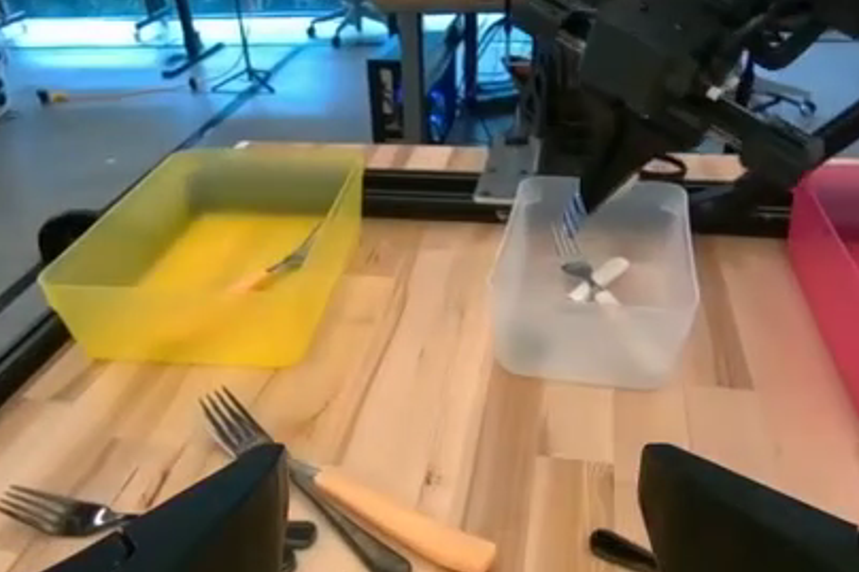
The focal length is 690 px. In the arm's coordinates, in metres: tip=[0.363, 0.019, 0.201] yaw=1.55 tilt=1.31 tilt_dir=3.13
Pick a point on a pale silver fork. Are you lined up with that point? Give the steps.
Pale silver fork: at (234, 430)
Where the gripper would land, going straight down: below the image
Error right in the image: about -0.121 m
Error up in the image: about 0.240 m
Image right, in the arm's axes = (cos(yaw), sin(yaw)) = (cos(1.55), sin(1.55)) = (0.021, 1.000)
Image up, in the arm's axes = (-sin(yaw), cos(yaw)) = (-1.000, 0.021)
Move = error right * image right + error up * image up = -0.121 * (0.021, 1.000) + 0.240 * (-1.000, 0.021) = (-0.243, -0.116) m
Goal = tip + move = (0.363, 0.019) + (-0.243, -0.116) = (0.120, -0.097) m
Length of the move = sqrt((-0.243)^2 + (-0.116)^2) = 0.269 m
Lined up (within 0.02 m)? 0.269 >= 0.02, so no
